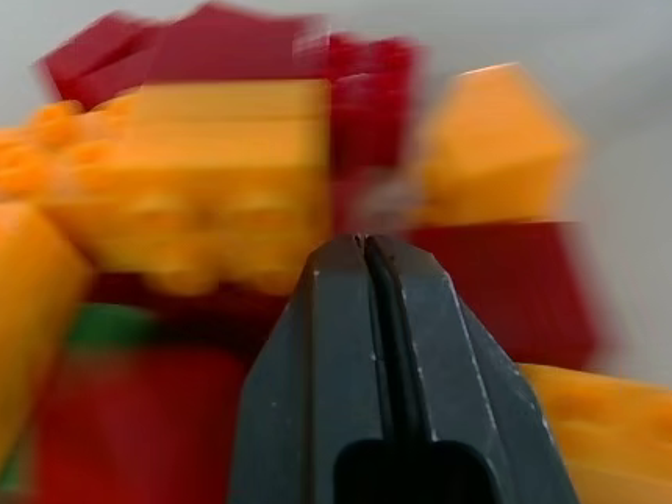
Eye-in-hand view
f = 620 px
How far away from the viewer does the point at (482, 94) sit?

135 mm

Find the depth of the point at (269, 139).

104 mm

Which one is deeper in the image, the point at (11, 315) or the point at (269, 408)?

the point at (11, 315)

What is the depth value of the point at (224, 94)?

114 mm

